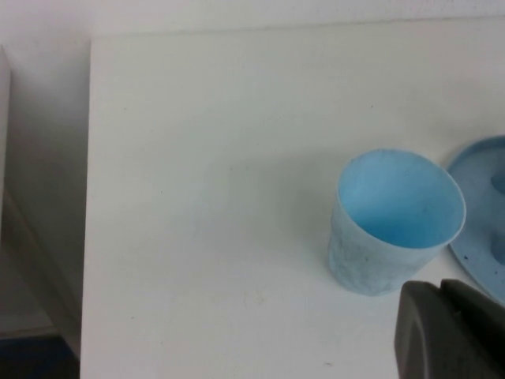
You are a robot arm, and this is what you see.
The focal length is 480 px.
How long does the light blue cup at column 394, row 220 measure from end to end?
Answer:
10.9 cm.
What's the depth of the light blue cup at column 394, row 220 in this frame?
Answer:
About 35.6 cm.
